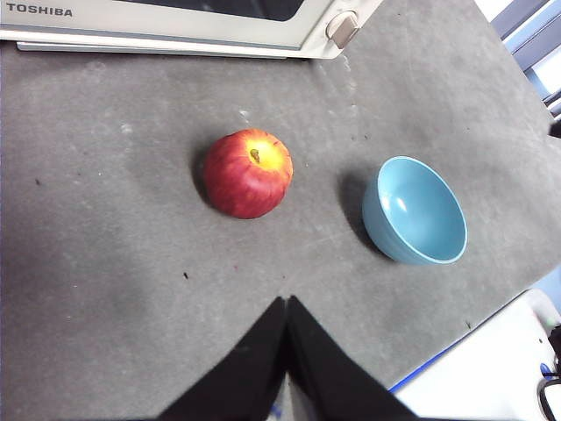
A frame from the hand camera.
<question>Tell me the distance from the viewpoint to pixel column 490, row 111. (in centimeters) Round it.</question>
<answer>Approximately 75 cm.</answer>
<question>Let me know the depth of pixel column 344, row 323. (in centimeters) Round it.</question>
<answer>Around 37 cm.</answer>
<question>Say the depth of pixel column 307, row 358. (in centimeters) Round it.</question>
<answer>Looks like 8 cm.</answer>
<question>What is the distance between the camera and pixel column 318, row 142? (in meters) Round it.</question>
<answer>0.47 m or so.</answer>
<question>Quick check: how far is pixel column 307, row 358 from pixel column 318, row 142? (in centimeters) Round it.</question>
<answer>Close to 40 cm.</answer>
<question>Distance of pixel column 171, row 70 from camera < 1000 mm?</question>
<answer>yes</answer>
